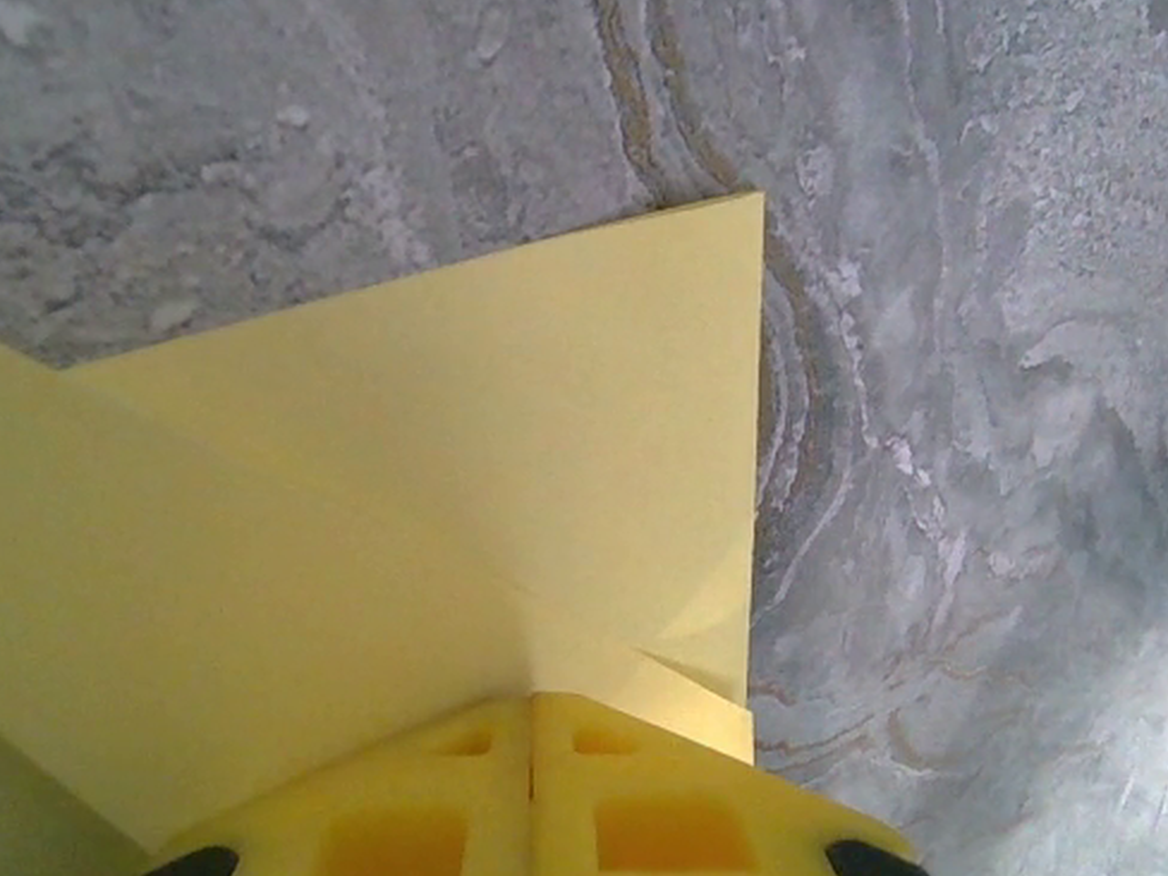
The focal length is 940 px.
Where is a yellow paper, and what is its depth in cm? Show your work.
Location: (175, 621)
Edges: (143, 844), (304, 486)
Span in the image = √((304 − 143)² + (844 − 486)²) = 393 px
Real span ≈ 3.1 cm
Depth = focal length × real span / span in the image = 940 × 3.1 / 393 = 7.4 cm
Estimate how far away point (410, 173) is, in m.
0.070
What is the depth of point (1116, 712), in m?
0.241
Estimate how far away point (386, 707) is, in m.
0.083
